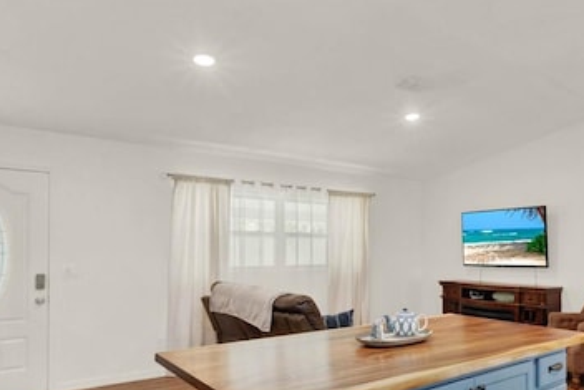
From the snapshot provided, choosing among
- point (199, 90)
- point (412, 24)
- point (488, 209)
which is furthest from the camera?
point (488, 209)

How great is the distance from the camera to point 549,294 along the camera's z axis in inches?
195

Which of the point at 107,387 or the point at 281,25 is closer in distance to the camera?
the point at 281,25

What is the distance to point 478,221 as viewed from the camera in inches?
238

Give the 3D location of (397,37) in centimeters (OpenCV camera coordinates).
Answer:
(67, -98, 321)

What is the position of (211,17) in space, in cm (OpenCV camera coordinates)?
(-41, -95, 301)

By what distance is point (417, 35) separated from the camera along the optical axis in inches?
125

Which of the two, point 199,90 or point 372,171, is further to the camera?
point 372,171

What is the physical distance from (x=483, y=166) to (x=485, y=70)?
2696 mm

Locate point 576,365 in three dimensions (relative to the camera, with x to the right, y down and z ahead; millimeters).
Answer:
(2522, 1508, 3989)

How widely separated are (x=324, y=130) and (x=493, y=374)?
136 inches

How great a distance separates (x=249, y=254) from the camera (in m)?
5.70

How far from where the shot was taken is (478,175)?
20.5 ft

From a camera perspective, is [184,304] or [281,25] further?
[184,304]

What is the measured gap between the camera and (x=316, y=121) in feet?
15.7

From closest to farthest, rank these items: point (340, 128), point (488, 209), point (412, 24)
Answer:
point (412, 24) → point (340, 128) → point (488, 209)

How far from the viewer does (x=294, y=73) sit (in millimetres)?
3792

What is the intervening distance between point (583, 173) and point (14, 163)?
5400 mm

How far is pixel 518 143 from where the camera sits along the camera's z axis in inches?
224

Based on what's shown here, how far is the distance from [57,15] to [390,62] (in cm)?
198

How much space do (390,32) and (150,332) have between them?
3.64 metres

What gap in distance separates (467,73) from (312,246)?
9.76ft

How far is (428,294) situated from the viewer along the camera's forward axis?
6.92 meters
